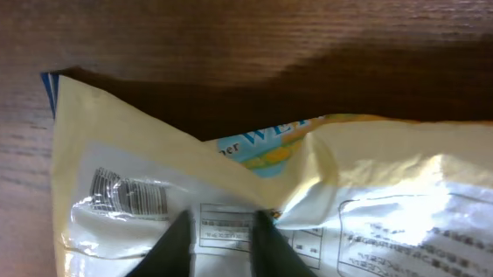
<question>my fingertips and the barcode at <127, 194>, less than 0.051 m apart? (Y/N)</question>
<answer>Y</answer>
